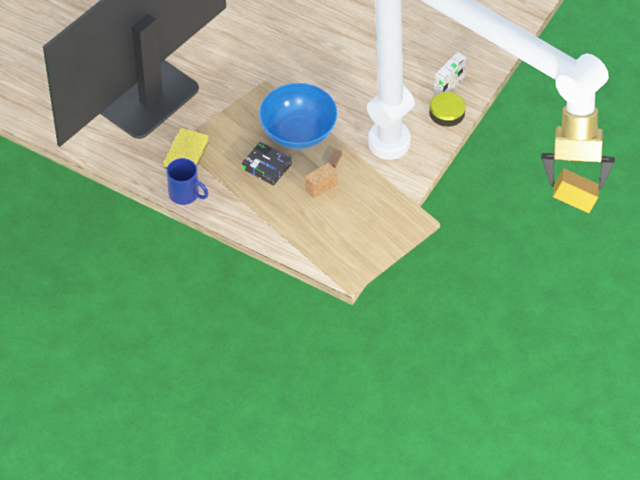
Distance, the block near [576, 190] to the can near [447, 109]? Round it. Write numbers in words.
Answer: Sixty centimetres.
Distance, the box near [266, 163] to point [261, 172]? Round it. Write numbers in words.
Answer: Three centimetres.
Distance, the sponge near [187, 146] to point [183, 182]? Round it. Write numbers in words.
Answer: Sixteen centimetres.
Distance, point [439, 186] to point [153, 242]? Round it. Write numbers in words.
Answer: Eighty centimetres.
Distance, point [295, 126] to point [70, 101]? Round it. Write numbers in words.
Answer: Fifty-five centimetres.
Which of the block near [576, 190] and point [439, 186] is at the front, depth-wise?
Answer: The block near [576, 190].
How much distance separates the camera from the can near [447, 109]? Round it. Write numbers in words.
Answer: Five hundred thirty-four centimetres.
